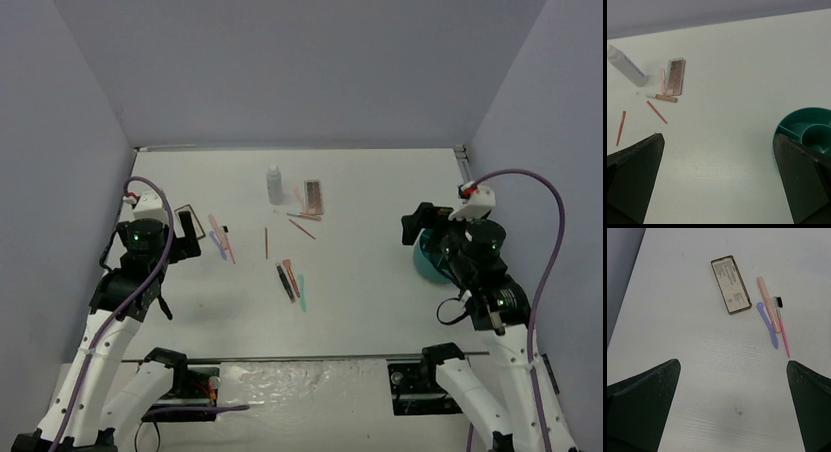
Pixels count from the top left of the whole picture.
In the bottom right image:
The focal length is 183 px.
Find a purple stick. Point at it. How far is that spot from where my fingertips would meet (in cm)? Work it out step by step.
Where the fingertips would meet: pixel (733, 363), depth: about 14.9 cm
Purple stick: pixel (768, 323), depth: about 38.1 cm
Ahead = object depth - fingertip depth = 38.1 - 14.9 = 23.2 cm
Right of the fingertips: about 6.5 cm
Down from the fingertips: about -5.6 cm
Distance = sqrt(ahead^2 + right^2 + down^2) = sqrt(23.2^2 + 6.5^2 + (-5.6)^2) = 24.7 cm
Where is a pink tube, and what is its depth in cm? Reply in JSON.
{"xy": [768, 303], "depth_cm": 38.5}
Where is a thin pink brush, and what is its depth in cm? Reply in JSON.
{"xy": [782, 328], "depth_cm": 38.1}
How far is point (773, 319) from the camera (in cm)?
37.9
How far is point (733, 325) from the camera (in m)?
0.381
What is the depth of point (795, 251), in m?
0.421
